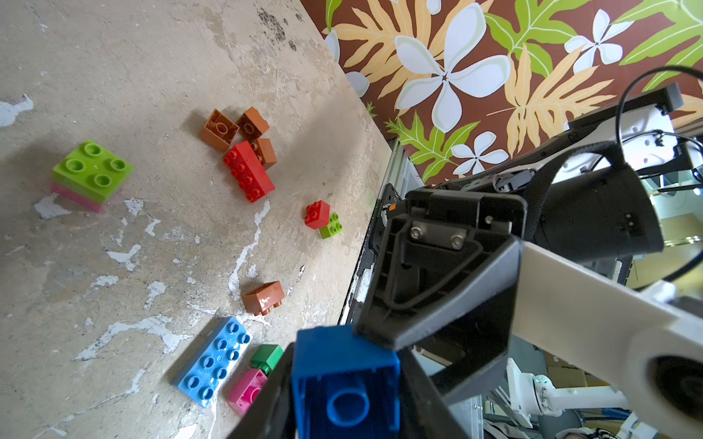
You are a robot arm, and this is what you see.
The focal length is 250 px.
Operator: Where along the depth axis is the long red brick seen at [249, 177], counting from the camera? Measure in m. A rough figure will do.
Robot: 0.29 m
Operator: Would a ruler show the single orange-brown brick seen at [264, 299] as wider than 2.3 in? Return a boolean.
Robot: false
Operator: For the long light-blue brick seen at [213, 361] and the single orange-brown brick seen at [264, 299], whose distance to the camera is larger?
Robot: the single orange-brown brick
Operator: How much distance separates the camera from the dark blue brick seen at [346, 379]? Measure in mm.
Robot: 75 mm
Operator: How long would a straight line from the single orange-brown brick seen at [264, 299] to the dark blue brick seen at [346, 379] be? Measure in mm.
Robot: 210 mm
